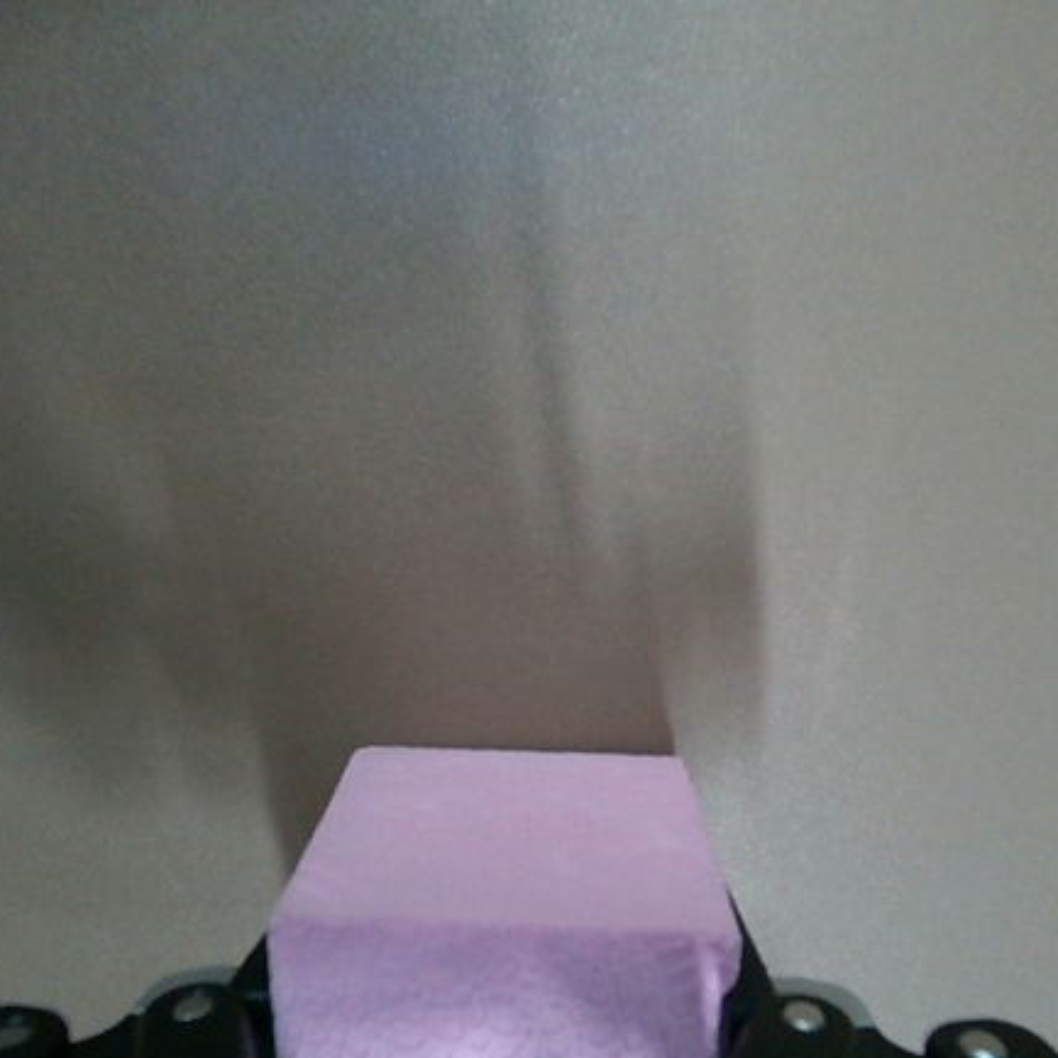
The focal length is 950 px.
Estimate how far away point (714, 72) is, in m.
0.155
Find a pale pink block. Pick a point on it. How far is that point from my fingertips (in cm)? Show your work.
Where the fingertips would meet: pixel (517, 955), depth ≈ 16.4 cm
Pale pink block: pixel (507, 946), depth ≈ 11.5 cm
Ahead = object depth - fingertip depth = 11.5 - 16.4 = -4.9 cm
Right of the fingertips ≈ 0.2 cm
Down from the fingertips ≈ -2.0 cm
Total distance = √(ahead² + right² + down²) = √((-4.9)² + 0.2² + (-2.0)²) = 5.3 cm
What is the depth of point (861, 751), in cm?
18.1
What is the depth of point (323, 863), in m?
0.127
